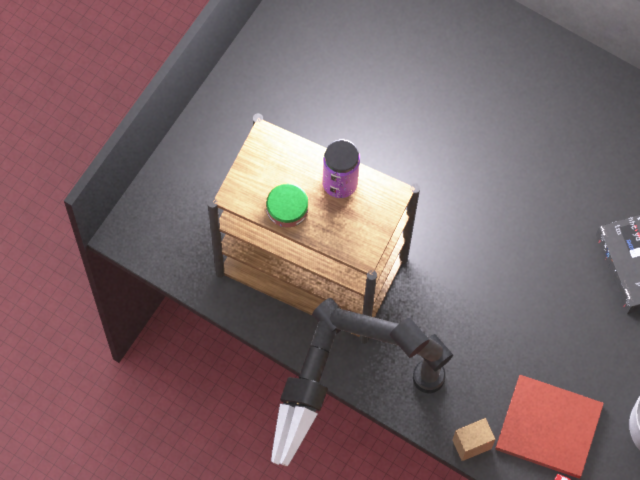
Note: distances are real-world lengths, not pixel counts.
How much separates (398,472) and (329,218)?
4.417ft

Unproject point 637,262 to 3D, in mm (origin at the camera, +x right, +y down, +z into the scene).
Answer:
(701, 50, 4079)

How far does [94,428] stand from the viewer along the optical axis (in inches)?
192.81

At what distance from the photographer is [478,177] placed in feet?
13.789

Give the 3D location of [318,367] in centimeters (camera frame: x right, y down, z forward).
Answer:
(-0.3, 25.4, 368.5)

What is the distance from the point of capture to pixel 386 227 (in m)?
3.702

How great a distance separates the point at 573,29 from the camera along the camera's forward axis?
4323mm

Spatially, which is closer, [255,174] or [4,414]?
[255,174]

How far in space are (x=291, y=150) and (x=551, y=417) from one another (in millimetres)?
826

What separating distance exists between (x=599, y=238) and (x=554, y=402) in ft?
1.310

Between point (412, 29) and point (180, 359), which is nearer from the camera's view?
point (412, 29)

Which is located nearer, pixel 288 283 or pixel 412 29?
pixel 288 283

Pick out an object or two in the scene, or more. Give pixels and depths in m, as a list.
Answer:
- jar (341, 168): 3.592 m
- can (287, 205): 3.678 m

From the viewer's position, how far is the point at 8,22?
209.27 inches

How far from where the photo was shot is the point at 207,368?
4960 mm

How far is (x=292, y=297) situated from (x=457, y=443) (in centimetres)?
48.9

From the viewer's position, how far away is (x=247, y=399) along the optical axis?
4.931 meters

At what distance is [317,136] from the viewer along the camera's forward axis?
4233mm
